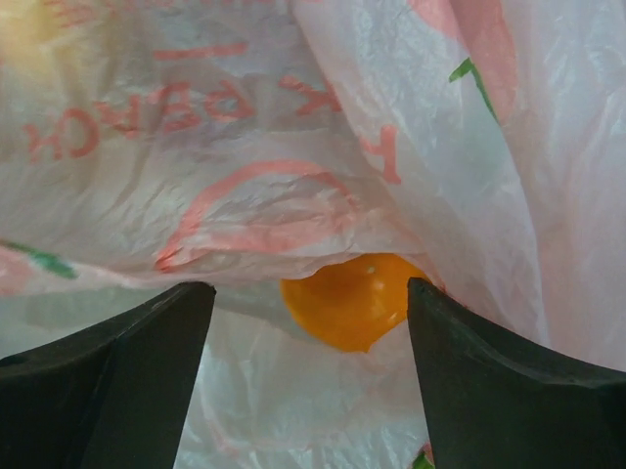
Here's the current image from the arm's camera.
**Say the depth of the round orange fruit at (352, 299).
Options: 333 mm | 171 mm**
171 mm

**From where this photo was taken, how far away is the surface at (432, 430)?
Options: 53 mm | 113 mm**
113 mm

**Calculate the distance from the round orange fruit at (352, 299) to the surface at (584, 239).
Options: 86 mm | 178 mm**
86 mm

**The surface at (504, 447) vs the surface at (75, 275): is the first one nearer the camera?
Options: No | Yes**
Yes

